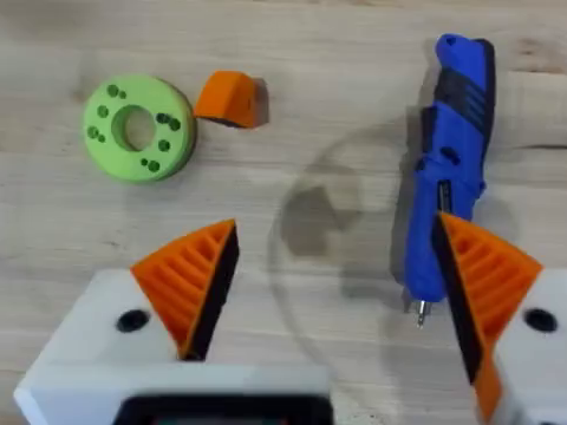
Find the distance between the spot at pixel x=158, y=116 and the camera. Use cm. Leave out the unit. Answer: 36
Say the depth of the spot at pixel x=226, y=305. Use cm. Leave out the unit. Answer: 39
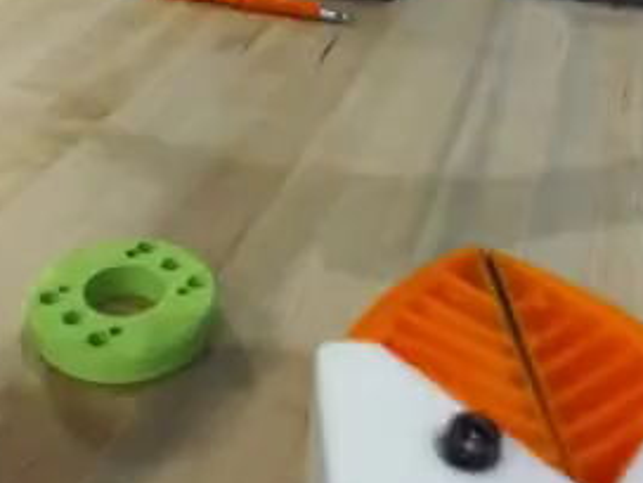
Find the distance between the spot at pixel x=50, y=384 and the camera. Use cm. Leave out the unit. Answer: 38
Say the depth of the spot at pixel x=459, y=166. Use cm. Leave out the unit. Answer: 55
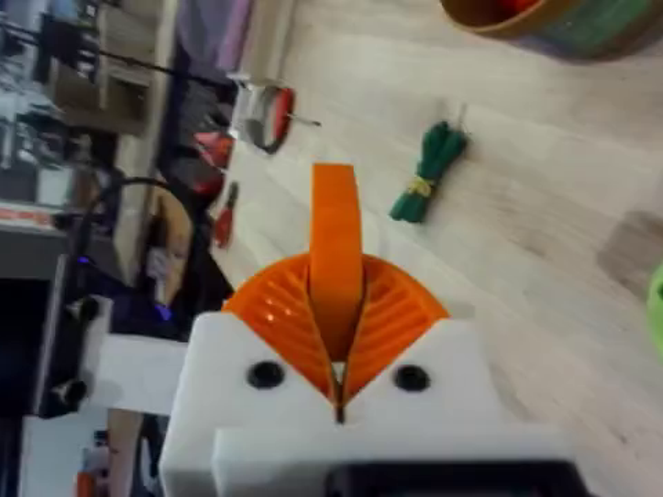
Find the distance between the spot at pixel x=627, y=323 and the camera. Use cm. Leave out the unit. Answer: 32
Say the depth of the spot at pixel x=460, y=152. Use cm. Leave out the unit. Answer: 46
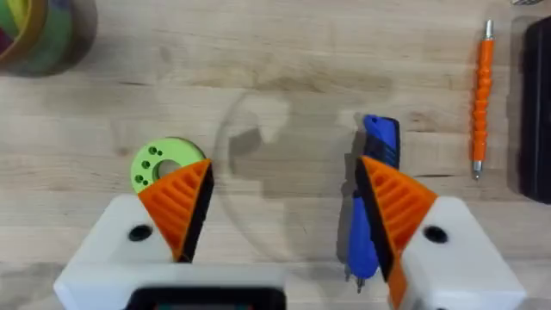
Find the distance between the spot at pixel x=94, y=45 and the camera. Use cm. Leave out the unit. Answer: 38
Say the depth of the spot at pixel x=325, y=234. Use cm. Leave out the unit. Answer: 42
